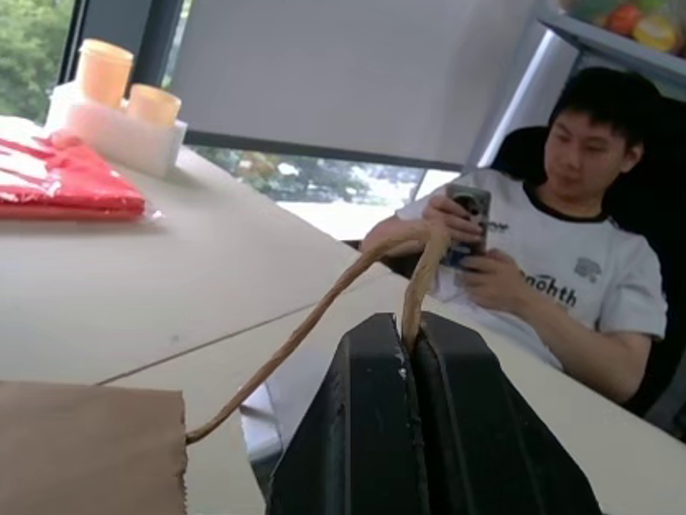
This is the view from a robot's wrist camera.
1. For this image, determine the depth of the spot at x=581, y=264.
Roughly 102.7 centimetres from the viewpoint.
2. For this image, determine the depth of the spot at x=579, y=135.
Roughly 98.4 centimetres from the viewpoint.
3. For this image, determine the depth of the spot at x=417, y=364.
Roughly 8.3 centimetres from the viewpoint.
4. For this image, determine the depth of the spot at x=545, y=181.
Roughly 106.8 centimetres from the viewpoint.
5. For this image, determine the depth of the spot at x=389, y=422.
Roughly 6.7 centimetres from the viewpoint.
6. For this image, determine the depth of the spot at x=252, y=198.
Roughly 86.1 centimetres from the viewpoint.
